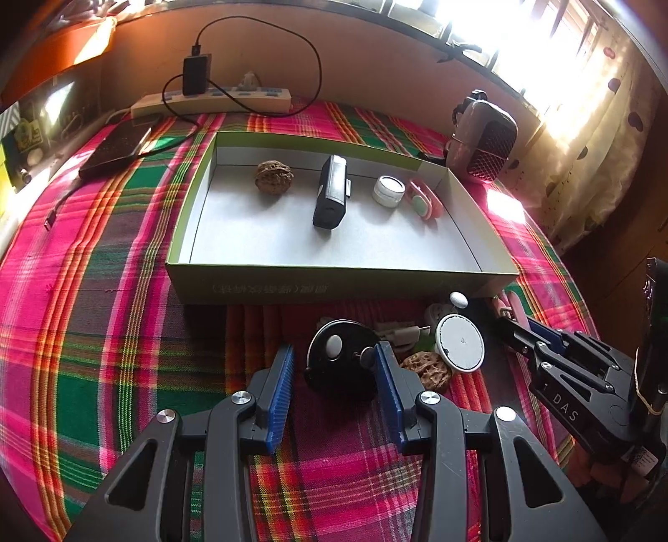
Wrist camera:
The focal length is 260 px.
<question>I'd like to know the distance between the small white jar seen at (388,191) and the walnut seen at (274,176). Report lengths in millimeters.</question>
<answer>Roughly 99 mm.</answer>
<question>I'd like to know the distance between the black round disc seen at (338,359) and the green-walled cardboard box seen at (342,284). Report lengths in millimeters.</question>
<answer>Roughly 39 mm.</answer>
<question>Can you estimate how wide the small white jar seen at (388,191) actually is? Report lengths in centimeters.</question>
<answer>Something like 2.7 cm.</answer>
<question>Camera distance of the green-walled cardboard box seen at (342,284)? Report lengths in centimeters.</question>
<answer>About 13.2 cm from the camera.</answer>
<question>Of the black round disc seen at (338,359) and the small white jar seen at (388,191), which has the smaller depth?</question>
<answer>Closer: the black round disc</answer>
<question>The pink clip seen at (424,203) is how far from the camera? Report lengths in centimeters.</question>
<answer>The pink clip seen at (424,203) sits about 21.9 cm away.</answer>
